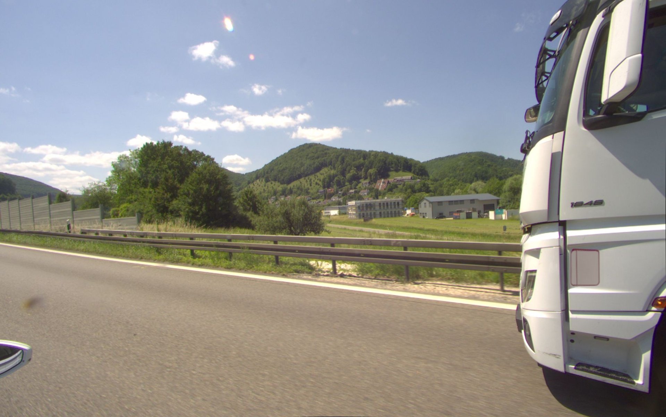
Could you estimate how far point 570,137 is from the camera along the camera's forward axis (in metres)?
2.75

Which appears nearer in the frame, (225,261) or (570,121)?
(570,121)

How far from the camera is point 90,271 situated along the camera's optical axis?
9.65 meters

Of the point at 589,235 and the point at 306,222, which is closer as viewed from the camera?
the point at 589,235

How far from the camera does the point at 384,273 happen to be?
340 inches

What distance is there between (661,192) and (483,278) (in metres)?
5.93

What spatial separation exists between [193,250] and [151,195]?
176 ft

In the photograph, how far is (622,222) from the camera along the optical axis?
252cm

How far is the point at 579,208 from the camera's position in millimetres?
2657

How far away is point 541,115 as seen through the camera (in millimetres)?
4598

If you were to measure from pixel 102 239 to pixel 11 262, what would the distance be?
3.71 m

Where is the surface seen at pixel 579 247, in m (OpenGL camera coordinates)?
(1.89, -0.24, -2.61)

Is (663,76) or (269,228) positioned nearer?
(663,76)

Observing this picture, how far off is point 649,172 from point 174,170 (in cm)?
6947

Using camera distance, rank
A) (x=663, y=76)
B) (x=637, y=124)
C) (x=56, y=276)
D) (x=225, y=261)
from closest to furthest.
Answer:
(x=663, y=76), (x=637, y=124), (x=56, y=276), (x=225, y=261)

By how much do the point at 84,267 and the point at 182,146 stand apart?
64.0 metres

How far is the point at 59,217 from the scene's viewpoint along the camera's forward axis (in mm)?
23583

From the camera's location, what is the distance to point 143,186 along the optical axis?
66267 millimetres

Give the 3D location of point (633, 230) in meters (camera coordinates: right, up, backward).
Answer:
(2.19, -0.11, -2.48)

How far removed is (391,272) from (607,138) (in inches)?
253

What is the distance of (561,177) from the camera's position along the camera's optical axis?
274 centimetres

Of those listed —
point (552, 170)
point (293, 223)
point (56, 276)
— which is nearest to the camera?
point (552, 170)

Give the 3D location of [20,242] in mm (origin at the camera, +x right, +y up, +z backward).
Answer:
(-18553, -1536, -20185)
